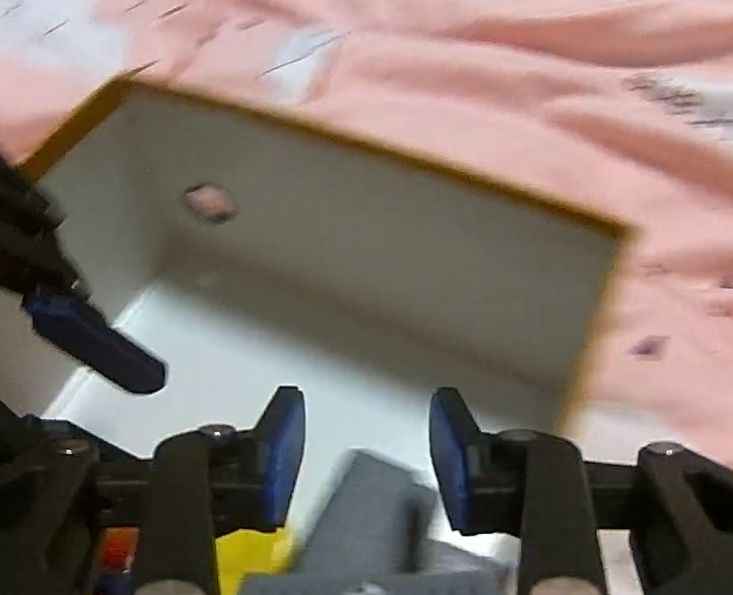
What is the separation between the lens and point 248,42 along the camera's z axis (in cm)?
45.9

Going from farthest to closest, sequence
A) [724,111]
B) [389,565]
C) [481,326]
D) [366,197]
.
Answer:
[724,111] > [481,326] > [366,197] > [389,565]

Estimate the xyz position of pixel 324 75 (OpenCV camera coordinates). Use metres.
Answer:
(-0.027, -0.143, 0.418)

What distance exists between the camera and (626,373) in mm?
284

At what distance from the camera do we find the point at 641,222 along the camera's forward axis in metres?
0.355

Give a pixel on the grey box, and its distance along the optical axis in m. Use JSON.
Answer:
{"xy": [373, 510], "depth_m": 0.194}

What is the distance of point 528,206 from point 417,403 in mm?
113

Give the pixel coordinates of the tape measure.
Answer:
(251, 555)

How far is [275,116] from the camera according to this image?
0.786 feet

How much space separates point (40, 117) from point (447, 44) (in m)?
0.274

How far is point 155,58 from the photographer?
0.445 meters

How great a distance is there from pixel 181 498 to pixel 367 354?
0.747 feet

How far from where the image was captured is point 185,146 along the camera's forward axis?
27.9 cm

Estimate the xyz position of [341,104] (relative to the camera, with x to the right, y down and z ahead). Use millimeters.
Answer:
(-15, -118, 402)

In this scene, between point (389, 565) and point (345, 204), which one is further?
point (345, 204)

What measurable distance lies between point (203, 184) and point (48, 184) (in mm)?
73

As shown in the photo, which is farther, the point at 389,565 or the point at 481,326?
the point at 481,326

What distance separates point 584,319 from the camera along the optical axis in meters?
0.244

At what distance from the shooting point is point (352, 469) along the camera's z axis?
204mm
